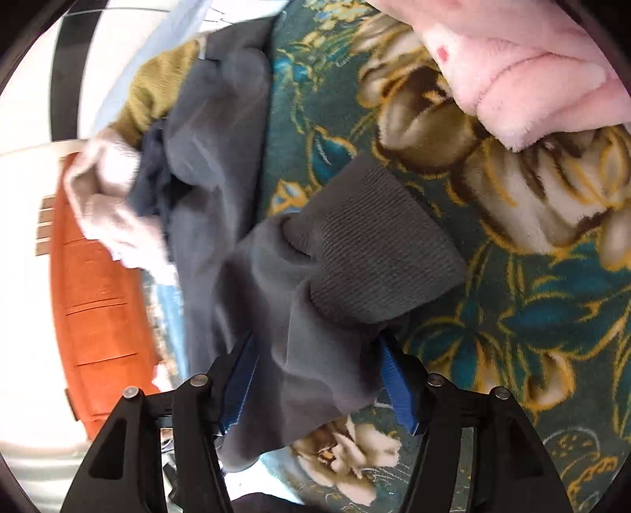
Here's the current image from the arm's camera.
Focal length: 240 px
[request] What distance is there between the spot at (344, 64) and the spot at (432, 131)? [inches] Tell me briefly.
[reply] About 4 inches apart.
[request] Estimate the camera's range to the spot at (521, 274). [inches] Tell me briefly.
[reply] Roughly 3 inches from the viewpoint.
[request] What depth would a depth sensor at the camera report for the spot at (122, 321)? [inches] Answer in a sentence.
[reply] That's 34 inches.
